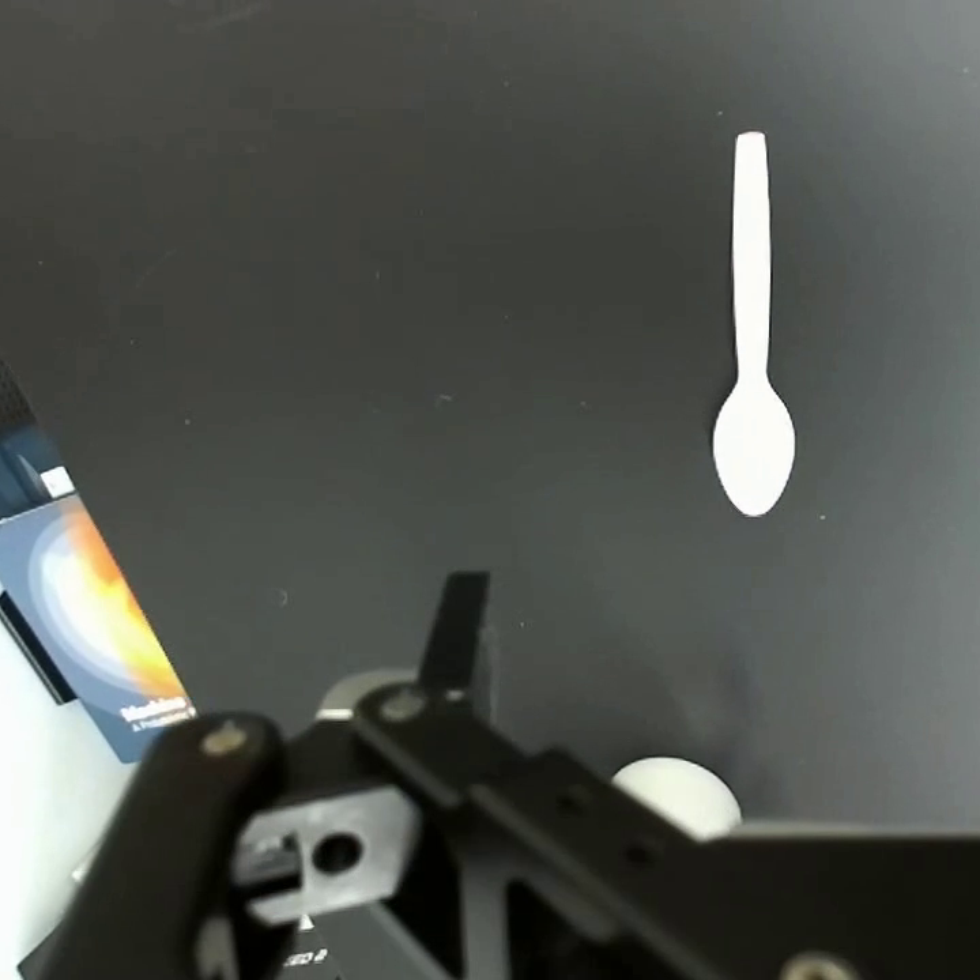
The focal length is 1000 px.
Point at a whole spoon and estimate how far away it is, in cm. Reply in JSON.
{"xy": [754, 443], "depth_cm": 40.6}
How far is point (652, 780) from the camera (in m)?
0.468
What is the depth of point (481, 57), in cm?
37.9
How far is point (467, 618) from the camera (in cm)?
13.8
